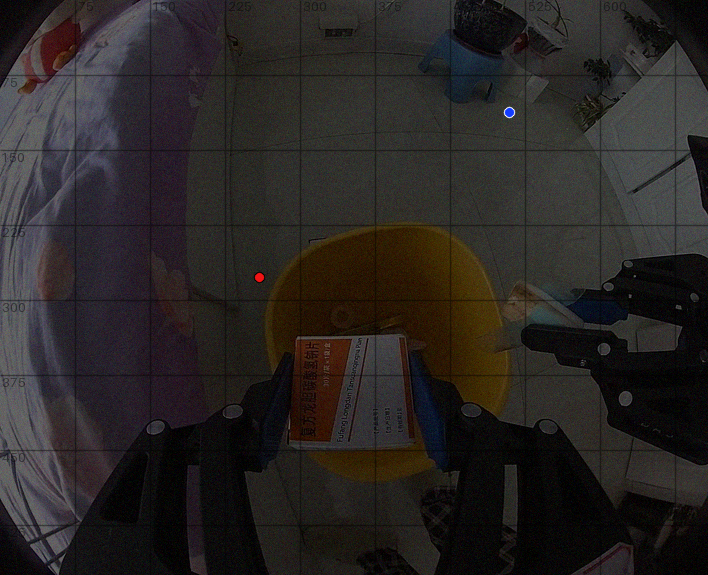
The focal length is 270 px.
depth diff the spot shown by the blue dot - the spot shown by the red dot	223 mm
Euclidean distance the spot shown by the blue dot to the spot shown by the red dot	1149 mm
